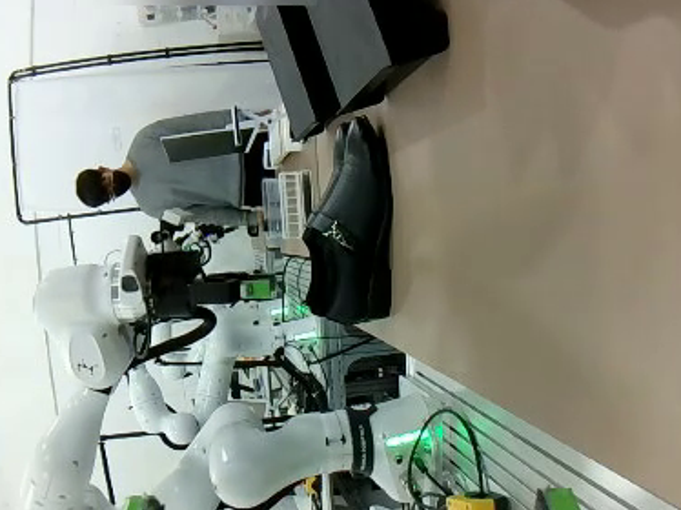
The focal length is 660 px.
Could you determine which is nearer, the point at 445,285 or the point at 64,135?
the point at 445,285

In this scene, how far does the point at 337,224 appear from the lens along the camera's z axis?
0.850 m

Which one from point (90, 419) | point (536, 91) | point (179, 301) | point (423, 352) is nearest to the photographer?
point (536, 91)

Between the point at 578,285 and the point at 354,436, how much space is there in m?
0.733

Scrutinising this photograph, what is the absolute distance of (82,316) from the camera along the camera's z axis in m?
0.858

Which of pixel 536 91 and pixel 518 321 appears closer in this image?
pixel 536 91

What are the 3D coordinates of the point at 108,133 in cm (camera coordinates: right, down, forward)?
(-166.7, -90.2, 453.4)

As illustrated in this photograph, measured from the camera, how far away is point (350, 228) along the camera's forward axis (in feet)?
2.756

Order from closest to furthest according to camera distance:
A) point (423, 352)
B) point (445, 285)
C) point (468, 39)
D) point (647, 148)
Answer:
point (647, 148)
point (468, 39)
point (445, 285)
point (423, 352)

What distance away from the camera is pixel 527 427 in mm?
794

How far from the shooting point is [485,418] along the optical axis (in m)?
0.917

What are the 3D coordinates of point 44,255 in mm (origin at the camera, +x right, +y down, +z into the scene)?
(-2163, -29, 4510)

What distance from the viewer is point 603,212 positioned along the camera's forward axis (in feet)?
1.286

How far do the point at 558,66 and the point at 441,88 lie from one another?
0.226m

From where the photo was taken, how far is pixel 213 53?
15.845ft

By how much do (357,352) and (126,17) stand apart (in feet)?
12.724

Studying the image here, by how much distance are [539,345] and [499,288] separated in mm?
80

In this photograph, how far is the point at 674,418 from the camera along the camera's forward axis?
326 mm

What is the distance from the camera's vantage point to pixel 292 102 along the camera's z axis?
111.4cm

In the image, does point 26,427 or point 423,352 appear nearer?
point 423,352

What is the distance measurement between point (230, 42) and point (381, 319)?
448.4 cm

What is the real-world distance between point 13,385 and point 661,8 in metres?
4.853

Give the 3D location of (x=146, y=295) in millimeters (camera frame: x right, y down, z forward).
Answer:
(-255, 51, 841)
